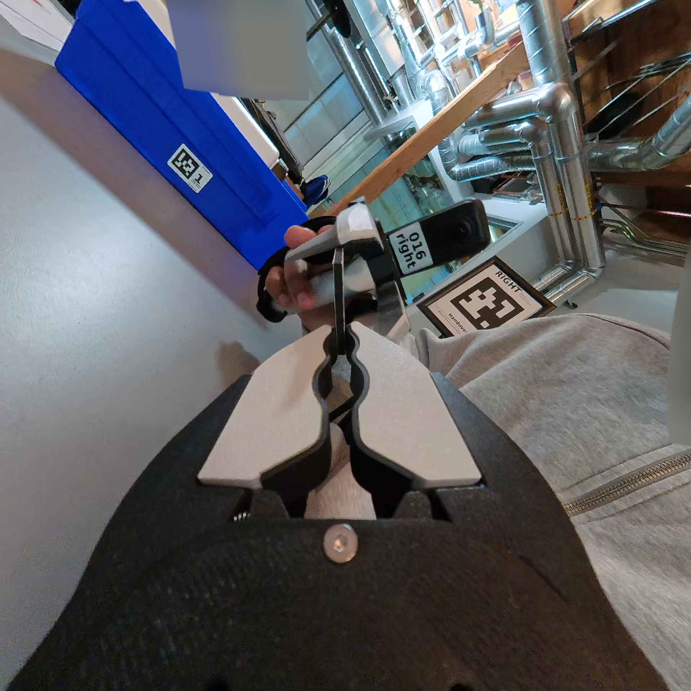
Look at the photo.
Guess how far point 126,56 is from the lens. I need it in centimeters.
It's 27.7 cm away.

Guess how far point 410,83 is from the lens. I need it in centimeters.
It's 401.4 cm away.

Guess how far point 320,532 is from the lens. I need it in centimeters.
It's 5.2 cm away.

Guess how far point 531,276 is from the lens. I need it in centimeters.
It's 315.0 cm away.

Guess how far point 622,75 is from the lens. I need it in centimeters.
It's 242.7 cm away.

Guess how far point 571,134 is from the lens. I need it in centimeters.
It's 204.5 cm away.

